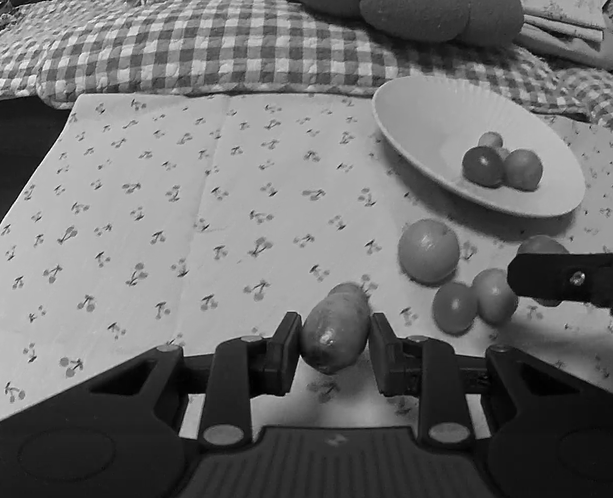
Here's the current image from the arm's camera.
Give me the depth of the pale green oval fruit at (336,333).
approx. 13.7 cm
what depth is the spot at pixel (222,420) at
approx. 6.8 cm
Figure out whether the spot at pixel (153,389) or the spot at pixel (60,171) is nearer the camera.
the spot at pixel (153,389)
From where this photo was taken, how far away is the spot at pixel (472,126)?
approx. 35.3 cm
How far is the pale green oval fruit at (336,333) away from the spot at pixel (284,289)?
approx. 10.2 cm
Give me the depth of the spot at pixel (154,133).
approx. 33.9 cm
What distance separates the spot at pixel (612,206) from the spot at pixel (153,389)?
approx. 43.1 cm
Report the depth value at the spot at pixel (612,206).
approx. 30.9 cm
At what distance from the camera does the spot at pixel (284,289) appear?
approx. 23.6 cm
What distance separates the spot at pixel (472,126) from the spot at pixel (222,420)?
approx. 37.5 cm
